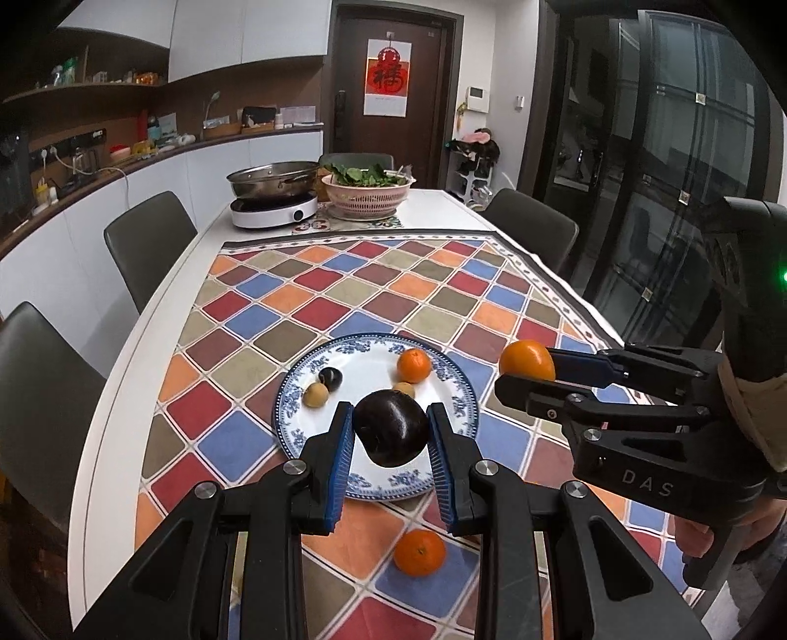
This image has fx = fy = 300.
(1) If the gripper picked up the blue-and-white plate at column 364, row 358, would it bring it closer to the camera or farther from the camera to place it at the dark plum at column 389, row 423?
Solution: closer
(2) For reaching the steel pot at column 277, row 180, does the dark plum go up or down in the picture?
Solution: up
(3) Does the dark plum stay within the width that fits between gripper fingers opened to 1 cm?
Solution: no
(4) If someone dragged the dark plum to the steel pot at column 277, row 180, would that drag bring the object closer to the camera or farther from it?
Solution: farther
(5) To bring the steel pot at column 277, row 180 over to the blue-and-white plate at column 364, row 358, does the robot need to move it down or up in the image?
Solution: down
